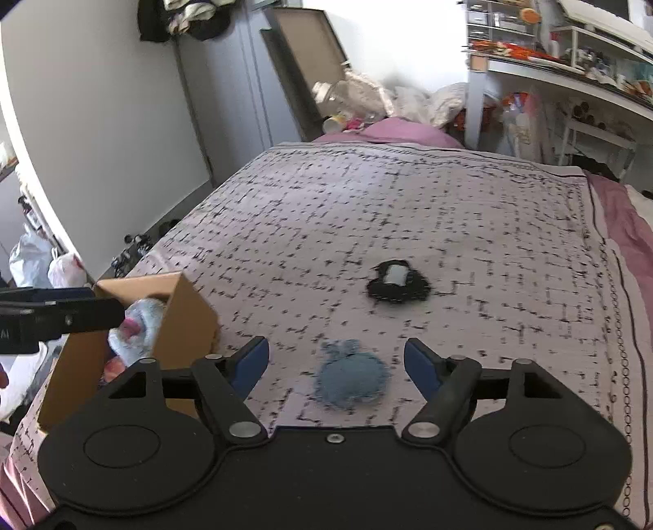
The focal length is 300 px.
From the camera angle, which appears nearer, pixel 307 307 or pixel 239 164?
pixel 307 307

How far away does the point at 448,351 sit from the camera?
26.8 centimetres

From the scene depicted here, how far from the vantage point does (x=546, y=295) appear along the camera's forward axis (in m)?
0.293

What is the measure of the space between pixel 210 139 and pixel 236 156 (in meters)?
0.196

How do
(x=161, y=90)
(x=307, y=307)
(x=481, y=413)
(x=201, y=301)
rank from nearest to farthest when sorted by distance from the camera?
(x=481, y=413) → (x=201, y=301) → (x=307, y=307) → (x=161, y=90)

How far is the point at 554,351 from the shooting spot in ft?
0.800

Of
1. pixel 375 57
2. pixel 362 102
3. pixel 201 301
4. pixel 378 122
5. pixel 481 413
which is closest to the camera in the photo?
pixel 481 413

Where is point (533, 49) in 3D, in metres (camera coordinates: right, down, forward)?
(0.595, -0.658, 0.585)

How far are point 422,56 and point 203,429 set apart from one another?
119.4 centimetres

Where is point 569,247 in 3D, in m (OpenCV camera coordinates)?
(0.338, -0.030, 0.344)

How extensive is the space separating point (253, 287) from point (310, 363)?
147mm

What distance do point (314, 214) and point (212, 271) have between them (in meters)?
0.185

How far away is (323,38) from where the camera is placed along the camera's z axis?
0.887 m

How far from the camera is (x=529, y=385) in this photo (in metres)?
0.073

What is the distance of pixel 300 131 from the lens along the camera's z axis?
837 millimetres

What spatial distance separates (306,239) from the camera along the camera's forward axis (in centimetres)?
44.4

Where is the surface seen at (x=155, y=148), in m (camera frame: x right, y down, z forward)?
(-0.922, -0.617, 1.278)

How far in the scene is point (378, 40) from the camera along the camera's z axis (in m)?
0.892

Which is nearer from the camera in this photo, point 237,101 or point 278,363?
point 278,363

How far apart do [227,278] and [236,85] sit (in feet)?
4.108

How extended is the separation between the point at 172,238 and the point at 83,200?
3.229 ft

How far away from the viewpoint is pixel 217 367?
8.9cm
